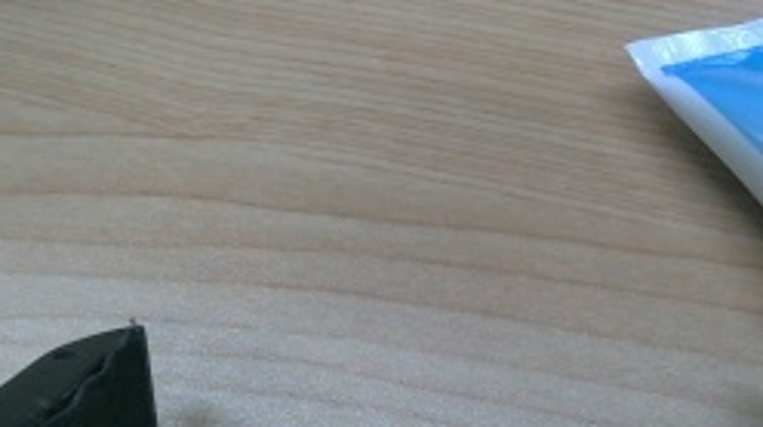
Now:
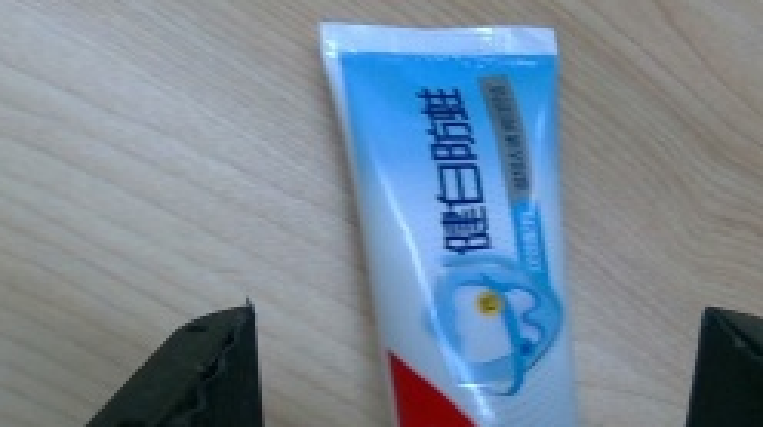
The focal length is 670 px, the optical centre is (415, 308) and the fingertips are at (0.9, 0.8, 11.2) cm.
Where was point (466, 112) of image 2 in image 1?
out of view
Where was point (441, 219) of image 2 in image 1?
out of view
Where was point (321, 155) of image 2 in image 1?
[677, 199]
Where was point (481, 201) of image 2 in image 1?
out of view
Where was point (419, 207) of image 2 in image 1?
out of view
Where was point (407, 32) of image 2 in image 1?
[726, 30]
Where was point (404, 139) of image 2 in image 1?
out of view
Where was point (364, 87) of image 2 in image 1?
[716, 86]
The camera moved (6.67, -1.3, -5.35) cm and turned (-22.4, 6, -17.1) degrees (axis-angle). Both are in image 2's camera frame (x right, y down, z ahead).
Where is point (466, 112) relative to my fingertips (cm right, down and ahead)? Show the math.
Match in image 1: out of view, so can't triangulate
Estimated depth ≈ 15.3 cm
Right of the camera = (x - centre x) * depth / focal length = (466 - 415) * 15.3 / 670 = 1.2 cm
Down from the camera = (y - centre y) * depth / focal length = (112 - 308) * 15.3 / 670 = -4.5 cm
From the fingertips = (right, down, depth) - fingertips = (1.2, -4.5, 15.3) - (0.9, 0.8, 11.2) = (0.3, -5.3, 4.1) cm
Between the fingers? no
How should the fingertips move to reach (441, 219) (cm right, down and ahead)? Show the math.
Match in image 1: out of view, so can't triangulate
Estimated depth ≈ 14.4 cm
Right of the camera = (x - centre x) * depth / focal length = (441 - 415) * 14.4 / 670 = 0.6 cm
Down from the camera = (y - centre y) * depth / focal length = (219 - 308) * 14.4 / 670 = -1.9 cm
From the fingertips = (right, down, depth) - fingertips = (0.6, -1.9, 14.4) - (0.9, 0.8, 11.2) = (-0.3, -2.7, 3.2) cm
Between the fingers? no
